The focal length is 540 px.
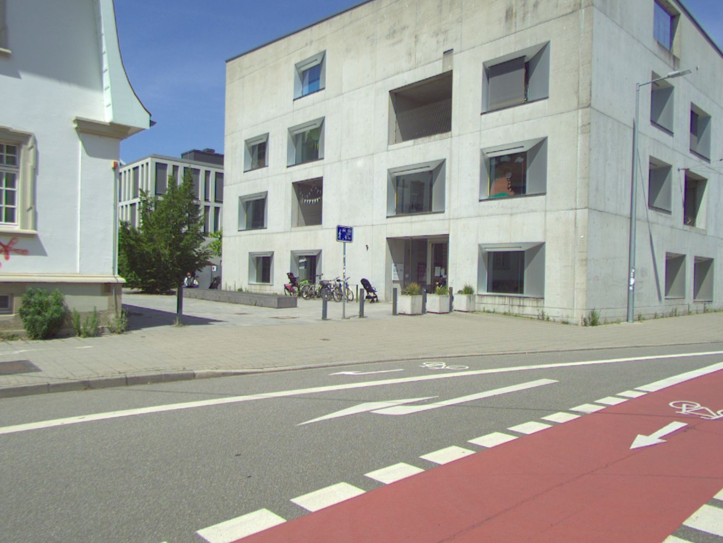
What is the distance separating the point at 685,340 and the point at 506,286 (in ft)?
25.0

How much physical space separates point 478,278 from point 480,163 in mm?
4310

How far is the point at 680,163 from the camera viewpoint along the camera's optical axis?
81.3 feet

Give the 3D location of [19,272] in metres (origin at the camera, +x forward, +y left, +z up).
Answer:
(9.93, 6.58, -0.01)

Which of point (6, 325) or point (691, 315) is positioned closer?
point (6, 325)

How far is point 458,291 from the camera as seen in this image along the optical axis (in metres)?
21.0

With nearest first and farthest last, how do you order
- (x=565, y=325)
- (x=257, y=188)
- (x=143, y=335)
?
(x=143, y=335) → (x=565, y=325) → (x=257, y=188)

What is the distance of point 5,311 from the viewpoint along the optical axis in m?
9.87

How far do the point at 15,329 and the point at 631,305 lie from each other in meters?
20.1

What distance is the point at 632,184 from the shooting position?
69.4ft

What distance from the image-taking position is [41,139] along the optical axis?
10.2m

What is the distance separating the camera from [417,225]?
2384cm

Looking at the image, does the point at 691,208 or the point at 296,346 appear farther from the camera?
the point at 691,208

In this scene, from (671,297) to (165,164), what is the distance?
4864 cm

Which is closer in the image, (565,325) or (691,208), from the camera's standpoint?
(565,325)

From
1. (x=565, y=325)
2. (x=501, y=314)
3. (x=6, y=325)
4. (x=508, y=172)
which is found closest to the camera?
(x=6, y=325)

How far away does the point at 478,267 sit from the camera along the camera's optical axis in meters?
21.6

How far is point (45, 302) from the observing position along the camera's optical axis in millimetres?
10031

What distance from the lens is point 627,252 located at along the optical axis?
20.9m

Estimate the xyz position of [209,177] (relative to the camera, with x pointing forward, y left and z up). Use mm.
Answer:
(60288, 17252, 10207)

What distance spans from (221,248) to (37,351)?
2721 cm

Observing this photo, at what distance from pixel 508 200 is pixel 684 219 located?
1363cm

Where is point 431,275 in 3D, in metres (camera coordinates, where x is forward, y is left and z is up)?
(25.49, -3.21, -0.17)
